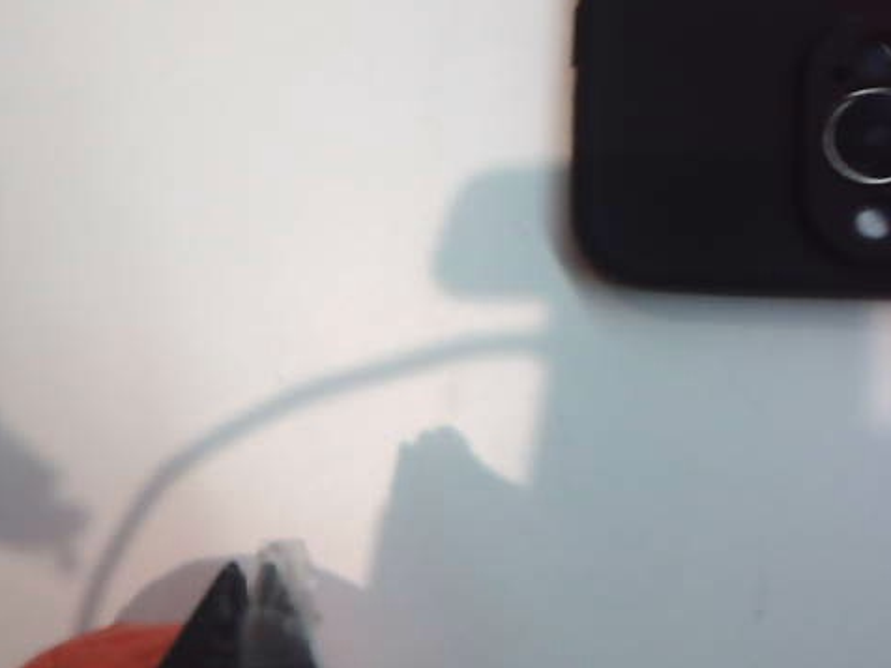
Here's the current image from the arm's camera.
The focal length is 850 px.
<question>Where's the phone located at (755, 27) relative to the claw, left or right?</question>
<answer>right</answer>
<question>how far forward must the claw go to be level with the phone located at (755, 27)</question>
<answer>0.07 meters</answer>
<question>Determine the vertical component, in the gripper camera image, of the phone located at (755, 27)'s offset from the gripper's pointing line.</question>
<answer>up: 0.04 meters</answer>
